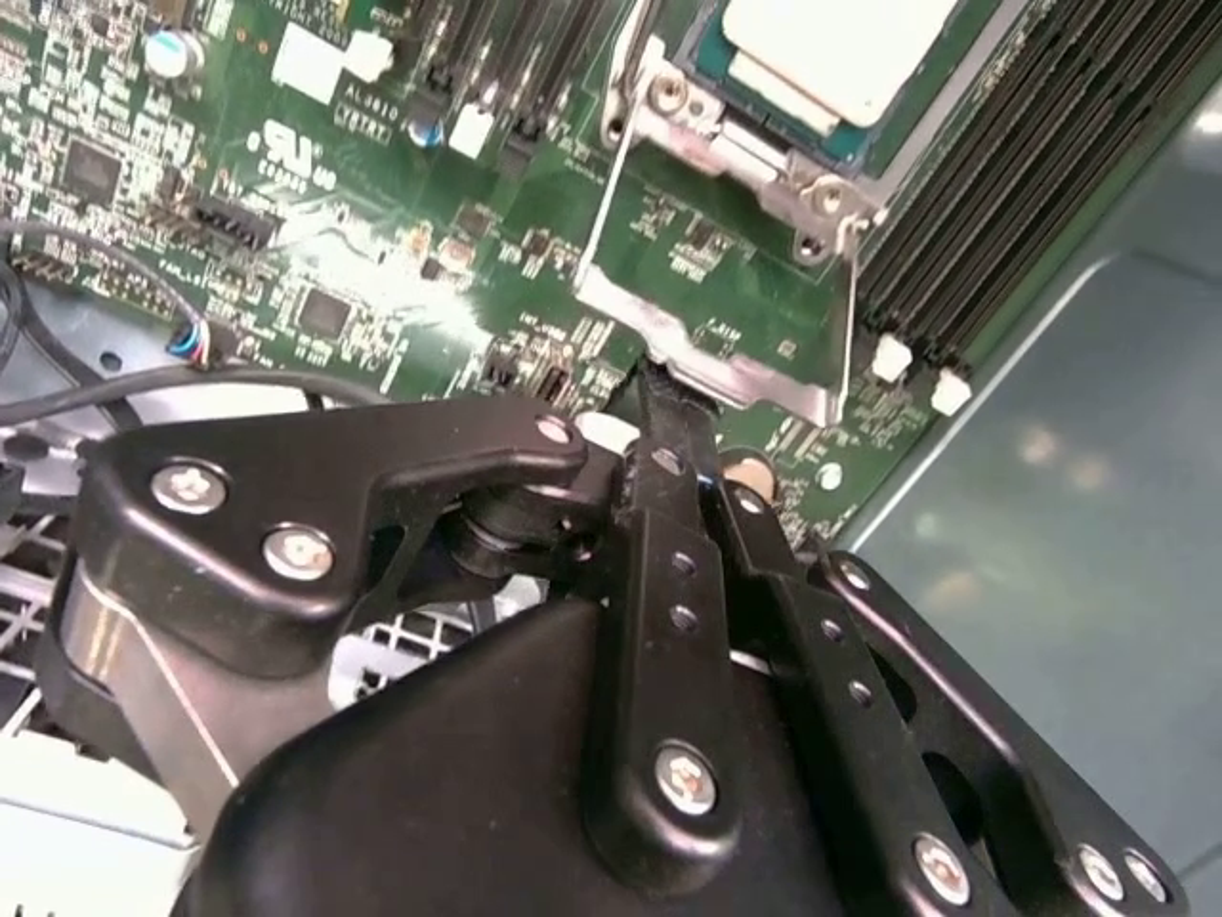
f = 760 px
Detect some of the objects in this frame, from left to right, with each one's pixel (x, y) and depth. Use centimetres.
- black cable: [48, 344]; 18.7 cm
- black cable: [174, 298]; 17.2 cm
- green circuit board: [396, 266]; 18.7 cm
- black memory slot: [430, 100]; 15.7 cm
- black memory slot: [512, 56]; 16.3 cm
- black memory slot: [556, 67]; 16.6 cm
- black memory slot: [940, 195]; 18.4 cm
- black memory slot: [1009, 174]; 18.2 cm
- black memory slot: [1110, 148]; 18.2 cm

